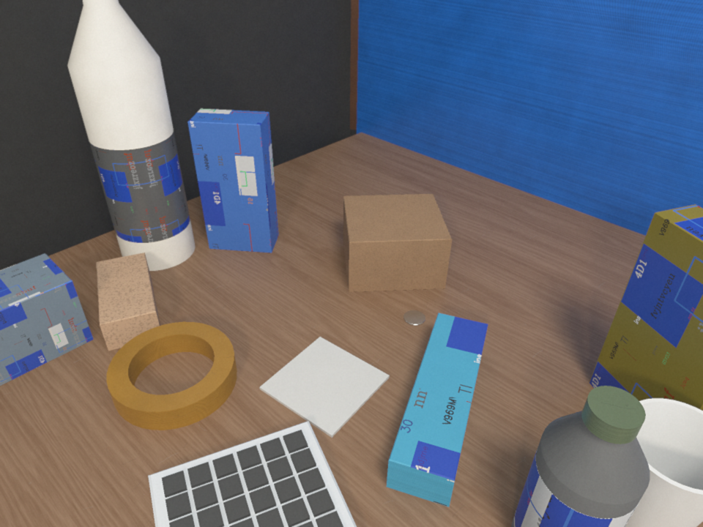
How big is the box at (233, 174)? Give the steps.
True span ≈ 17.3 cm
Opposite edges: (228, 110), (239, 250)
Apparent span = √((239 − 228)² + (250 − 110)²) = 140 px
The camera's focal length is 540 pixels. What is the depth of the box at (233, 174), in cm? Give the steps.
Distance from the camera = focal length × true span ÷ apparent span = 540 × 17.3 ÷ 140 = 66.7 cm
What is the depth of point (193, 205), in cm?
77.8
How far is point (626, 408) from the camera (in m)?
0.296
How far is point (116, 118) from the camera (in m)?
0.537
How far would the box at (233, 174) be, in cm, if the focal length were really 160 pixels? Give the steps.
Distance from the camera = focal length × true span ÷ apparent span = 160 × 17.3 ÷ 140 = 19.8 cm
